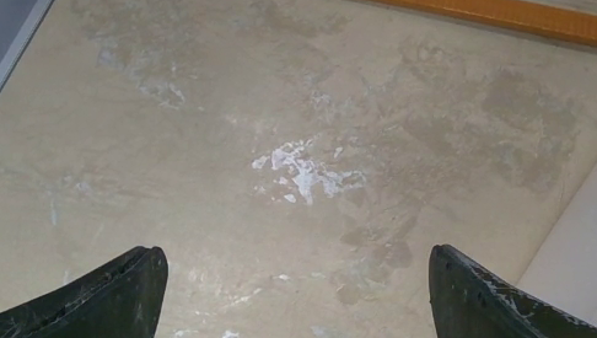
Q1. How far away from the viewer does the spot at pixel [127, 107] sit?
A1. 37.8 centimeters.

Q2. How far off is the spot at pixel [220, 31] from the spot at pixel [127, 107]?
A2. 8.7 centimeters.

Q3. Less than 20 centimeters from the camera: is that where the spot at pixel [220, 31] is?
A3. No.

Q4. Is the spot at pixel [448, 75] less than 20 centimeters from the camera?
A4. No.

